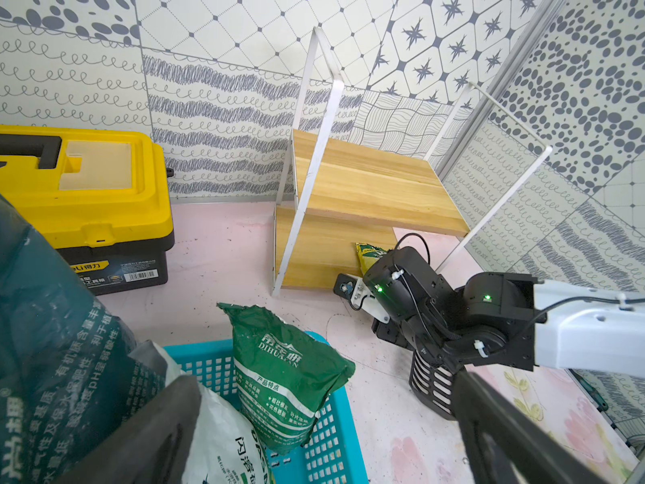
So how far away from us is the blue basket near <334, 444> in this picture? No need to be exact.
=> Approx. 31 centimeters
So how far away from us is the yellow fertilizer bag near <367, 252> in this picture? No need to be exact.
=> Approx. 56 centimeters
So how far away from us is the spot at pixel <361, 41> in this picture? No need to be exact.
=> Approx. 52 centimeters
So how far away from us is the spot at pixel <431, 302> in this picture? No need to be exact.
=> Approx. 29 centimeters
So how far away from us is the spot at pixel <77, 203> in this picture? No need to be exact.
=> Approx. 30 centimeters
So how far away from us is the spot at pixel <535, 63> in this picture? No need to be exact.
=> Approx. 65 centimeters
